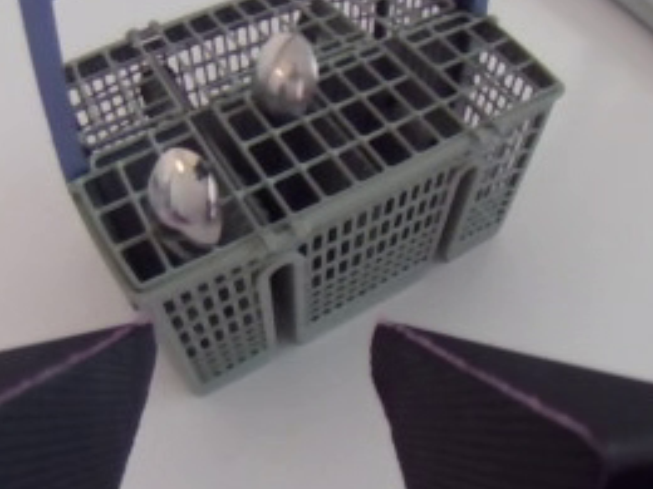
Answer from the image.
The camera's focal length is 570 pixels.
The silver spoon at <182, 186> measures 2.3 cm across.
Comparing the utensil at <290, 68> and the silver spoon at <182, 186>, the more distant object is the utensil.
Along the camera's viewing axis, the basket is 21.2 cm out.
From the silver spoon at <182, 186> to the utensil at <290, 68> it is 7.1 cm.
